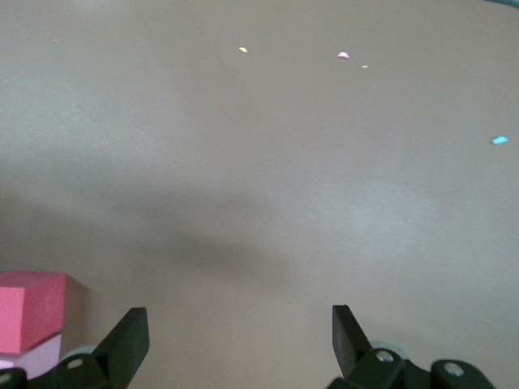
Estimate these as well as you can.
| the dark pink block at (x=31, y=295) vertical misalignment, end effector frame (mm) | down 47 |
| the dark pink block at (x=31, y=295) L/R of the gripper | left |
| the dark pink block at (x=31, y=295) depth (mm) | 288 |
